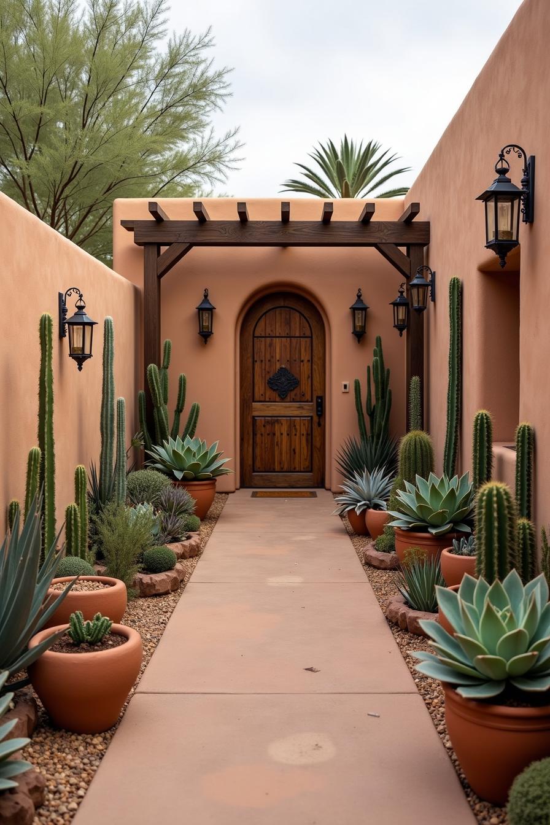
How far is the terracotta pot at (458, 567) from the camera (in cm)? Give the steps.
Endpoints: (450, 547), (450, 587)
True size ≈ 25.3 cm
Apparent size = 587 - 547 = 40 px
Focal length ≈ 800 px
Depth = focal length · true size / apparent size = 800 · 25.3 / 40 = 506.0 cm
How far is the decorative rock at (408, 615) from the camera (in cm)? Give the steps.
Endpoints: (391, 597), (437, 620)
True size ≈ 32.7 cm
Apparent size = √((437 - 391)² + (620 - 597)²) = 51 px
Depth = focal length · true size / apparent size = 800 · 32.7 / 51 = 512.9 cm
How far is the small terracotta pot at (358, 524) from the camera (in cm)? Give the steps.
Endpoints: (354, 510), (354, 534)
True size ≈ 24.1 cm
Apparent size = 534 - 510 = 24 px
Depth = focal length · true size / apparent size = 800 · 24.1 / 24 = 803.3 cm
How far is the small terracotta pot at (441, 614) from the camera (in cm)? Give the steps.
Endpoints: (456, 584), (451, 635)
True size ≈ 25.4 cm
Apparent size = √((456 - 451)² + (635 - 584)²) = 51 px
Depth = focal length · true size / apparent size = 800 · 25.4 / 51 = 398.4 cm
